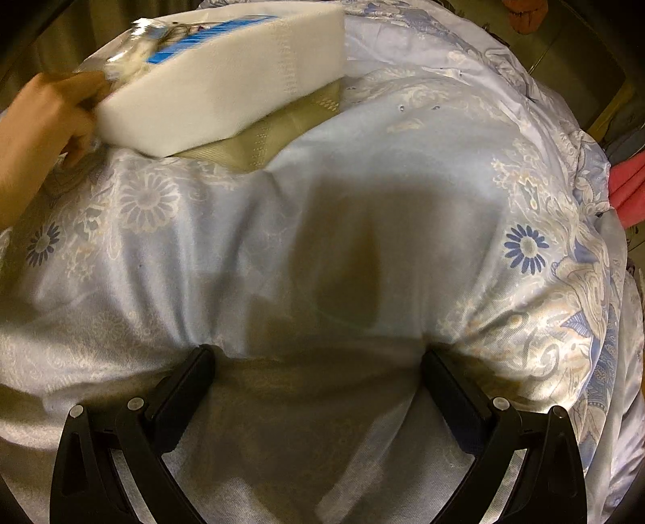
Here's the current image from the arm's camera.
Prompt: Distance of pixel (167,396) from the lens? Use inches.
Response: Its depth is about 2.6 in.

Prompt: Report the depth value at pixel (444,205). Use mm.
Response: Pixel (444,205) sits about 91 mm away.

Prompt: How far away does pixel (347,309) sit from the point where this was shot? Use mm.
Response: I'd estimate 92 mm.

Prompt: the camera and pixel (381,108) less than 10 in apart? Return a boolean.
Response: True

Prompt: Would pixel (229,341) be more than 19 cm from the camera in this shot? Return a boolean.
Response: False

